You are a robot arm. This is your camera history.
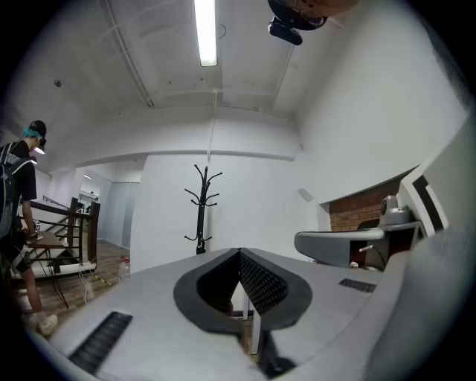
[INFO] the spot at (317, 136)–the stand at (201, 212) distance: 1.86 meters.
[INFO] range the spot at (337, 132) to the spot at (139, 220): 2.86 meters.
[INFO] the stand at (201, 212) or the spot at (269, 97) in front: The stand at (201, 212).
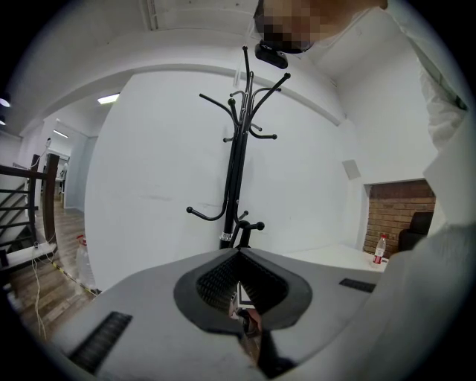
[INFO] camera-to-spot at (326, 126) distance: 1.02 meters.
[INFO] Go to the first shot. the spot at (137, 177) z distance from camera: 3.13 meters.
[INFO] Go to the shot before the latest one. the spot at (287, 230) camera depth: 1.38 meters.
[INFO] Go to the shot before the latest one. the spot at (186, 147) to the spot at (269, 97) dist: 1.88 meters.
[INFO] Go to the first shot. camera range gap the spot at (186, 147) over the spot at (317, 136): 0.28 meters.
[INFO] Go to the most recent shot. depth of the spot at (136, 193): 0.57 meters.
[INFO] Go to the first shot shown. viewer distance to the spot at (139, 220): 1.28 meters.
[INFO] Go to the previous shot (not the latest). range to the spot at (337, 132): 1.00 meters.
